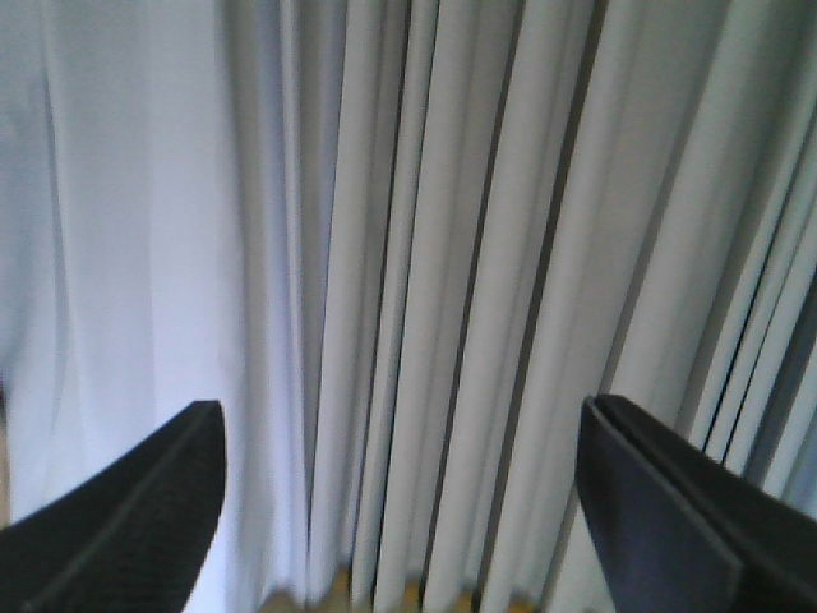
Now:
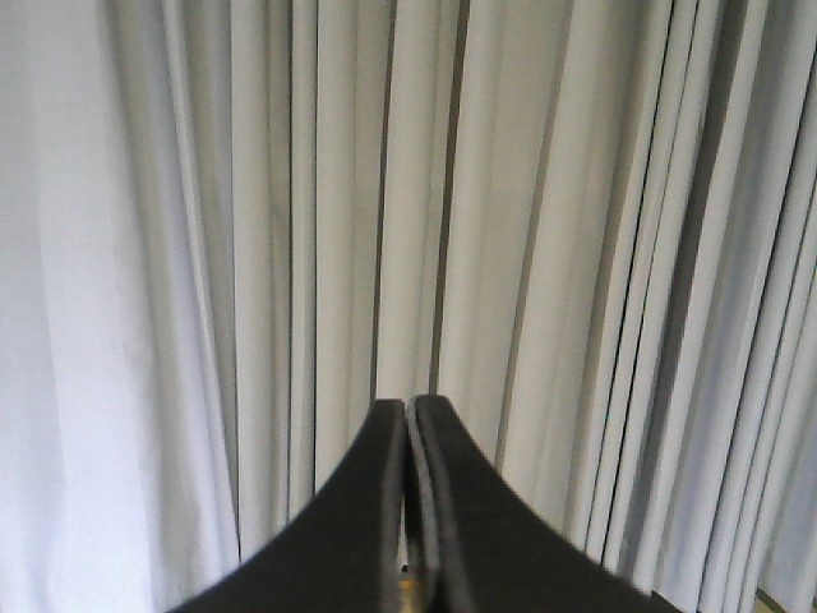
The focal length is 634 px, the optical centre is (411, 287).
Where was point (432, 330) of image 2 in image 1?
[520, 362]
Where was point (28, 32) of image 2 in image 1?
[156, 48]
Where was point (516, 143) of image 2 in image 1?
[635, 183]
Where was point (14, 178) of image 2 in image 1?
[134, 186]
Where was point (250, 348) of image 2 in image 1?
[339, 360]
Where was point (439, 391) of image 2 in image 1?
[521, 426]
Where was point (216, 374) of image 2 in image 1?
[304, 381]
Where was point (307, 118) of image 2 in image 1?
[416, 145]
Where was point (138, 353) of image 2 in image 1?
[234, 359]
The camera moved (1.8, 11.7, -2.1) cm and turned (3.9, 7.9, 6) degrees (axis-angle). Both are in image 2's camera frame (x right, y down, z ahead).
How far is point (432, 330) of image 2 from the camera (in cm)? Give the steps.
Match in image 1: (520, 362)
Lens distortion: small
With the camera's turn undone = (520, 362) rotated by (-3.9, -7.9, -6) degrees = (442, 397)
Parallax in y = 397 - 330 = 67 px
Pixels from centre = 397 - 287 = 110 px
Depth = (focal length × move down - pixels from centre × move ahead) / parallax = (634 × 11.7 - 110 × (-2.1)) / 67 = (7417.8 - (-231)) / 67 = 7648.8 / 67 = 114.2 cm
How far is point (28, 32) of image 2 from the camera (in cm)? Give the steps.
Match in image 1: (156, 48)
Lens distortion: small
With the camera's turn undone = (156, 48) rotated by (-3.9, -7.9, -6) degrees = (32, 115)
Parallax in y = 115 - 32 = 83 px
Pixels from centre = 115 - 287 = -172 px
Depth = (focal length × move down - pixels from centre × move ahead) / parallax = (634 × 11.7 - (-172) × (-2.1)) / 83 = (7417.8 - 361.2) / 83 = 7056.6 / 83 = 85.0 cm
